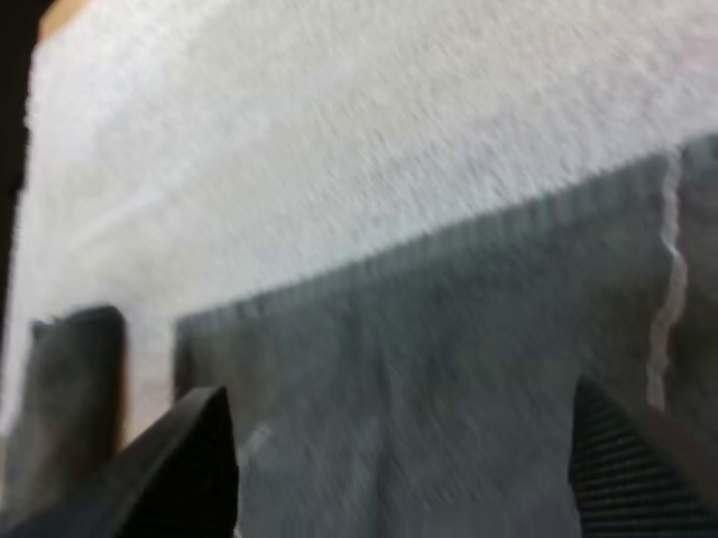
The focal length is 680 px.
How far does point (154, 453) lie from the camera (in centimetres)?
8.7

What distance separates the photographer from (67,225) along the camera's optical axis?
57.5 centimetres

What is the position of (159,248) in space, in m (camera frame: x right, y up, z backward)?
(-0.131, 0.020, -0.435)

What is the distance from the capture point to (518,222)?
22.4cm

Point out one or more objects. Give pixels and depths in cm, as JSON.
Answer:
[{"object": "towel", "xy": [449, 382], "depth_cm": 23.0}]

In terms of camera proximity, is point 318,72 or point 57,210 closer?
point 318,72

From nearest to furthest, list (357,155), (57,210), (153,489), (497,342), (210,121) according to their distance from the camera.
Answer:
(153,489) → (497,342) → (357,155) → (210,121) → (57,210)

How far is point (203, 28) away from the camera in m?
0.440

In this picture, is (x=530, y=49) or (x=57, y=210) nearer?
(x=530, y=49)

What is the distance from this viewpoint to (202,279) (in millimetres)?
385

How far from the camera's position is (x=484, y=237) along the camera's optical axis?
23.4cm

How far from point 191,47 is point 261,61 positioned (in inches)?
3.93

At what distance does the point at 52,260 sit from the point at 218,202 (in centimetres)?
27.1

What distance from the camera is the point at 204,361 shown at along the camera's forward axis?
0.362 meters

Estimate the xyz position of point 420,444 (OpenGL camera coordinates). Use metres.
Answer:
(0.018, -0.057, -0.235)

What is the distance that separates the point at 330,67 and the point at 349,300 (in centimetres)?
11.9

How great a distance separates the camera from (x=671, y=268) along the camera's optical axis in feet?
0.604

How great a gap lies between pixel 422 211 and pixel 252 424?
0.130 metres
